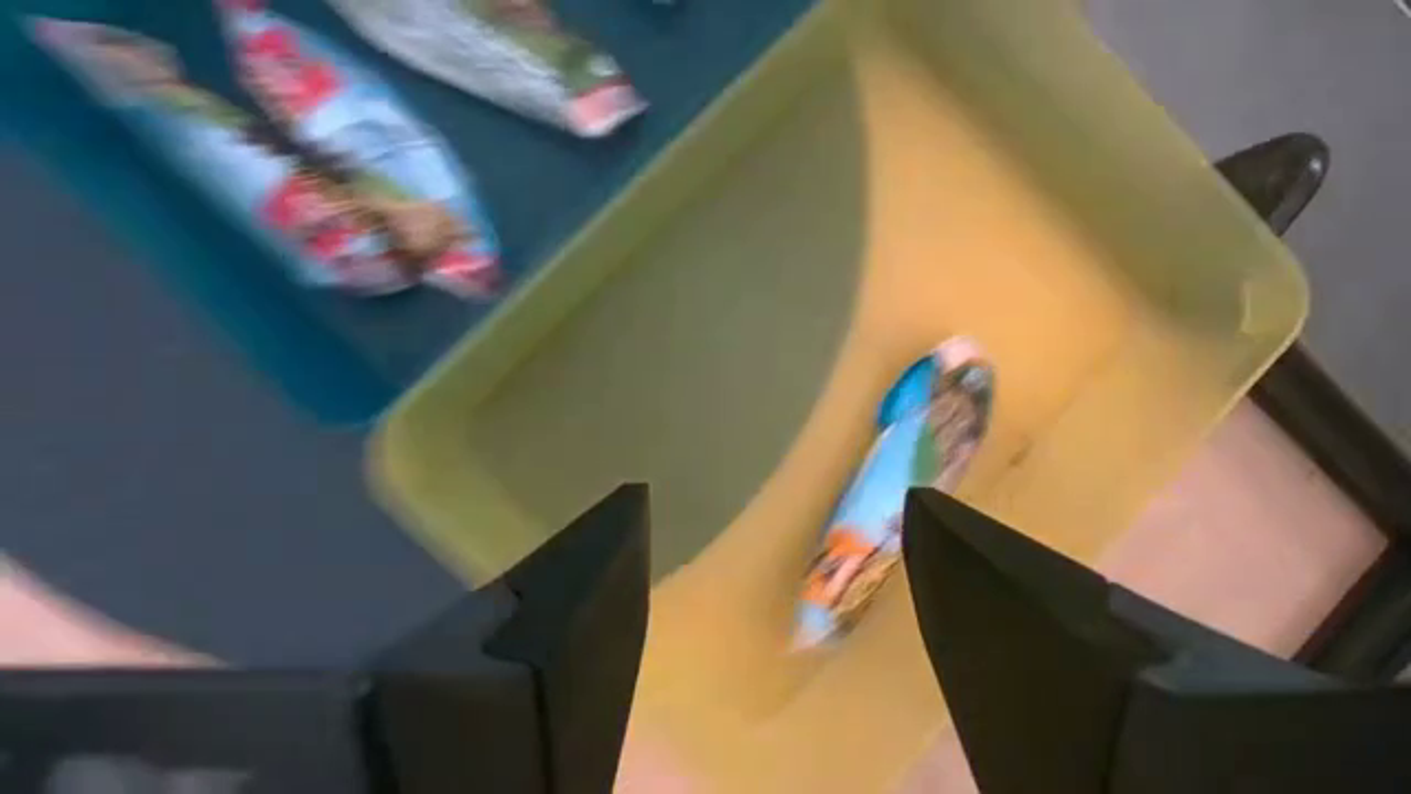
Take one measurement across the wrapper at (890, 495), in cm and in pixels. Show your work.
Real size ≈ 13.7 cm
Edges: (804, 650), (975, 344)
Apparent size = √((975 − 804)² + (650 − 344)²) = 351 px
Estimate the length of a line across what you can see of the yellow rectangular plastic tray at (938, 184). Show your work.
Real size ≈ 24.7 cm
Edges: (660, 578), (1121, 64)
Apparent size = √((1121 − 660)² + (578 − 64)²) = 690 px
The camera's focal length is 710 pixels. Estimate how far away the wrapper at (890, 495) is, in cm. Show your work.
Distance = focal length × real size / apparent size = 710 × 13.7 / 351 = 27.7 cm
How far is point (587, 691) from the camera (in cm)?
6.7
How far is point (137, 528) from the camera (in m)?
0.26
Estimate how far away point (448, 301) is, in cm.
27.3
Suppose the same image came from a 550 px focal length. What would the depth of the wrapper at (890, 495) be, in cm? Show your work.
Distance = focal length × real size / apparent size = 550 × 13.7 / 351 = 21.5 cm
